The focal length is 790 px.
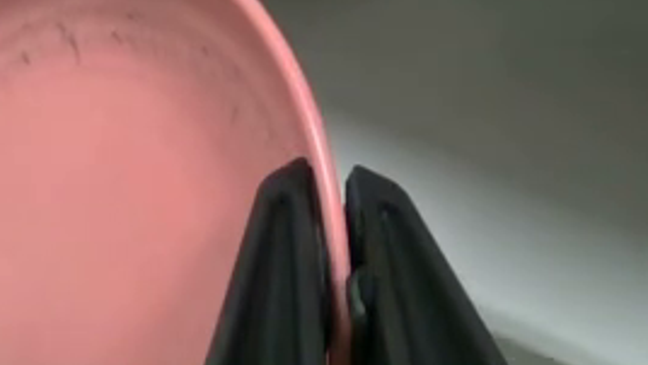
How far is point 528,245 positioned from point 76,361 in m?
0.27

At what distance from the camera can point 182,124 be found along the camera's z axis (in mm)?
143

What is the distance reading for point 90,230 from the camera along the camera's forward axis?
152mm

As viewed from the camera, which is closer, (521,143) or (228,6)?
(228,6)

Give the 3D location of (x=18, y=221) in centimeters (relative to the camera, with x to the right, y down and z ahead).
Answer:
(-6.3, 0.8, 16.0)

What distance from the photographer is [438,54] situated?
18.57 inches

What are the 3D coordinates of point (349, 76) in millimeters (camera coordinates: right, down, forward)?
(14, -60, 457)

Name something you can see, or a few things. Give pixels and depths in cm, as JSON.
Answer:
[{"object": "plate", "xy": [15, 284], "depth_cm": 15.8}]

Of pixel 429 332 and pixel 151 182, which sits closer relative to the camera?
pixel 429 332

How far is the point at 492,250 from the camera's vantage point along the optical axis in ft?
1.24

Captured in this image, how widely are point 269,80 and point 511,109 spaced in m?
0.34

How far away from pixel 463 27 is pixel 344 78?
0.09 meters

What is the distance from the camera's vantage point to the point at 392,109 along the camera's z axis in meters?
0.44

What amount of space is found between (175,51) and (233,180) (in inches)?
1.10

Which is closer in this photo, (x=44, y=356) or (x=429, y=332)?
(x=429, y=332)

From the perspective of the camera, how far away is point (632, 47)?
18.98 inches

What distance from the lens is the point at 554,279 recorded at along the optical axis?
368mm

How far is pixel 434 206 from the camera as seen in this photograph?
39.6 centimetres
